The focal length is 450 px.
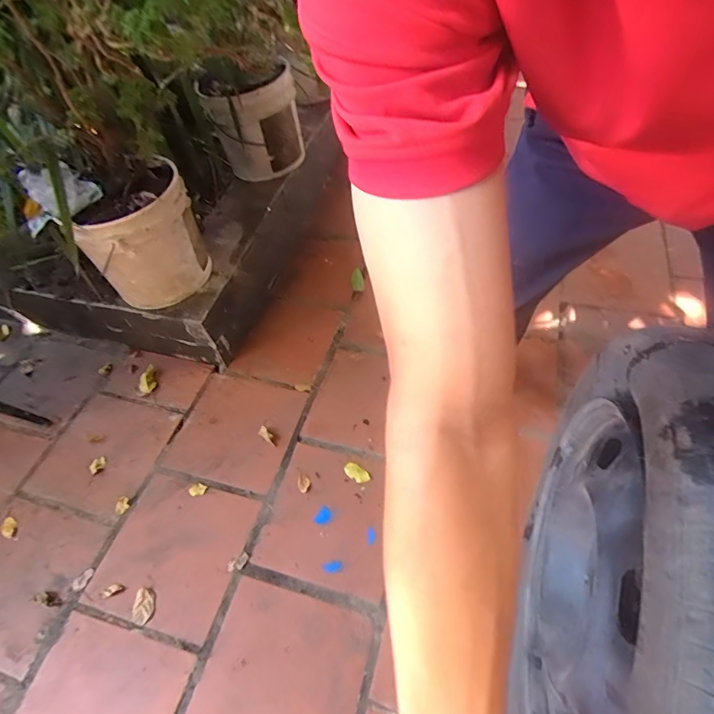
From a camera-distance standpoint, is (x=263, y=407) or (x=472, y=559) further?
(x=263, y=407)

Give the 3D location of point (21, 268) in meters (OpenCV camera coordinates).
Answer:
(-0.915, -0.241, 1.221)

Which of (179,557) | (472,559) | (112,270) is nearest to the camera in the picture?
(472,559)

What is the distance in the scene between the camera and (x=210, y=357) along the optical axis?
1.299m

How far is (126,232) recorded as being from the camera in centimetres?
97.3

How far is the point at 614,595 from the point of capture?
470 millimetres

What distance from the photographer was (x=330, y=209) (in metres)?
1.887

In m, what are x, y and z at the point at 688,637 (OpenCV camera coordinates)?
(0.227, 0.192, 0.306)

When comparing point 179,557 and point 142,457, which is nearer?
point 179,557

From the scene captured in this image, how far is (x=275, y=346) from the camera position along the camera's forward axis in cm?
135.1

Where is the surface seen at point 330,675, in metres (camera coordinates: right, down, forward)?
(-0.049, 0.590, 0.829)

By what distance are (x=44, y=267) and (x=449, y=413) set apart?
55.79 inches

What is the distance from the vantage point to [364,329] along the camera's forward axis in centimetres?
132.7

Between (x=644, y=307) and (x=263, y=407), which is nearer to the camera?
(x=263, y=407)

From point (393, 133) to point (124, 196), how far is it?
3.576 ft

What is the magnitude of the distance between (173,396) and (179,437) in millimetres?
136

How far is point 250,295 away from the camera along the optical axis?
136.9 centimetres

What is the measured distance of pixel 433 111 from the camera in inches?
7.47

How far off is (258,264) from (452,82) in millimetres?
1286

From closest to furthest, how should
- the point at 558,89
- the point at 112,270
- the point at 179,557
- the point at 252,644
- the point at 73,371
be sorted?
1. the point at 558,89
2. the point at 252,644
3. the point at 179,557
4. the point at 112,270
5. the point at 73,371

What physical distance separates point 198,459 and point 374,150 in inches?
41.44

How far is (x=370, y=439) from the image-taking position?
3.683 feet

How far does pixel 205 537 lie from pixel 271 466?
0.689 feet
